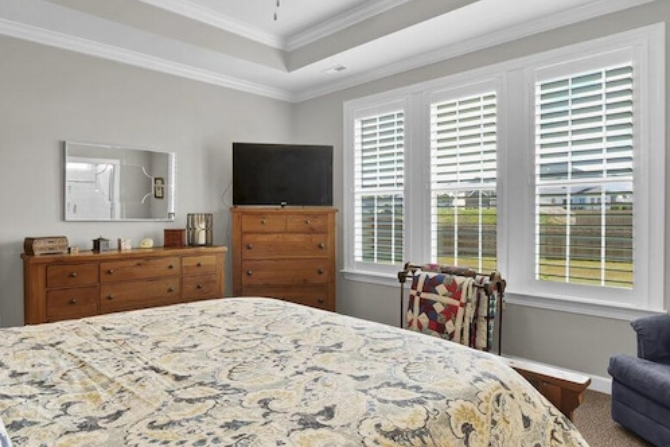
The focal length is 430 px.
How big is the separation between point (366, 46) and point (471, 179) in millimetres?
1493

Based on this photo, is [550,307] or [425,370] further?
[550,307]

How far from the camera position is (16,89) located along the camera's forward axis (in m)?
3.32

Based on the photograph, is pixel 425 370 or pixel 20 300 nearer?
pixel 425 370

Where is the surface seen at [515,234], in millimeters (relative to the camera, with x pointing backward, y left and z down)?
(-3590, -1465, 93)

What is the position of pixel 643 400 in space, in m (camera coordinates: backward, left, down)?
(-2.42, -1.66, 0.95)

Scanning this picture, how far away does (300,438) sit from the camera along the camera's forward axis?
35.7 inches

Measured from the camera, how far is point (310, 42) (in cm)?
421

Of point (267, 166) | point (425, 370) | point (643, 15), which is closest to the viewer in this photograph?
point (425, 370)

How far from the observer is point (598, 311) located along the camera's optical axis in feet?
10.5

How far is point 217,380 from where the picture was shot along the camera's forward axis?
4.01 ft

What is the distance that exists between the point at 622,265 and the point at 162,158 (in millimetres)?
3959

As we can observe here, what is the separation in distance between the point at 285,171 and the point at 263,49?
1.22 m

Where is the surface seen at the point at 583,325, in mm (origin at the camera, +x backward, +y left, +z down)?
(-3260, -1814, 745)

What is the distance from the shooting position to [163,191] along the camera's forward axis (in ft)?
13.7

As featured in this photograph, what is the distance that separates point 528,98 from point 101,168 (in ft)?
12.0

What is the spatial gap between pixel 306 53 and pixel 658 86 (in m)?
2.86

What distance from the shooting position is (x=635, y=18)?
3.05 metres

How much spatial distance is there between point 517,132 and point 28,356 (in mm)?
3511

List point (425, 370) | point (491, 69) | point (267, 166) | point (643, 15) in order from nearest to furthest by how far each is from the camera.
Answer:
point (425, 370)
point (643, 15)
point (491, 69)
point (267, 166)

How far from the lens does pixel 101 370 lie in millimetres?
1267

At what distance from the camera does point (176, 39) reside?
358 cm

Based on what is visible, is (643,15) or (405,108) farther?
(405,108)
